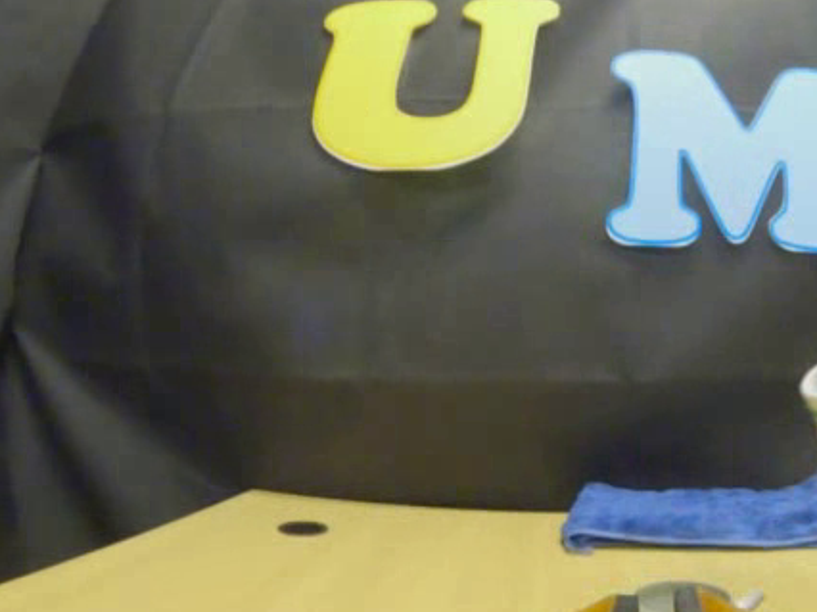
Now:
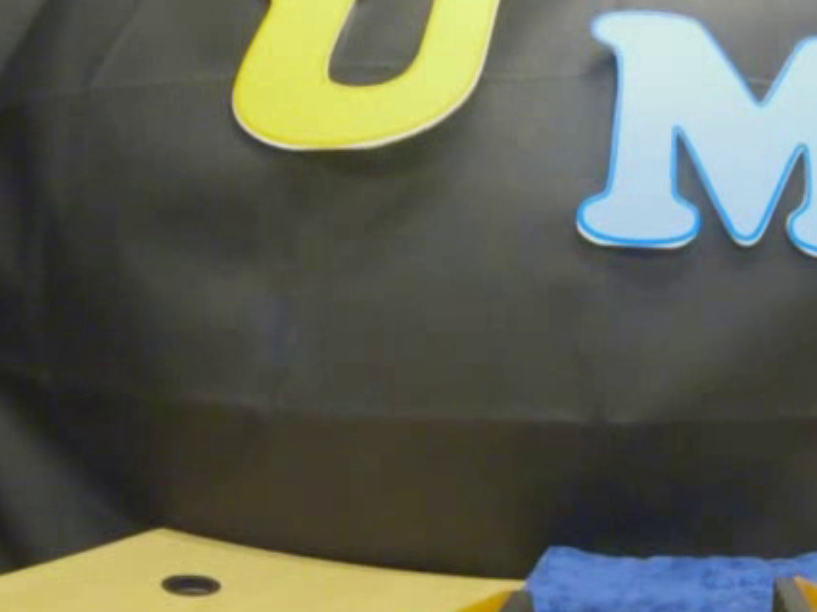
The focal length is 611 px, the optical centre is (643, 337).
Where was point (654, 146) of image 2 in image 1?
[665, 166]
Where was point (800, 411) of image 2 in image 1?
[780, 372]
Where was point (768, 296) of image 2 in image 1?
[755, 282]
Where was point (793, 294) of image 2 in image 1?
[774, 280]
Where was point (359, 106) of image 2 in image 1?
[426, 134]
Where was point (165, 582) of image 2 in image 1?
[280, 527]
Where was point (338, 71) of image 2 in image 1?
[404, 103]
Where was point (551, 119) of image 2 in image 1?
[581, 143]
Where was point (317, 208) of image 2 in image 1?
[394, 217]
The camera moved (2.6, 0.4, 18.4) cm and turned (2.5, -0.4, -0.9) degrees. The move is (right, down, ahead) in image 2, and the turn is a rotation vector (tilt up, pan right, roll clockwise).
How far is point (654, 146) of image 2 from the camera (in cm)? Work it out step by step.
In image 1: (665, 166)
Lens distortion: too large to triangulate
Depth ≈ 62.5 cm
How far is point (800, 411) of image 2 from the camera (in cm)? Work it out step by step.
In image 1: (780, 372)
Lens distortion: too large to triangulate
Depth ≈ 61.8 cm
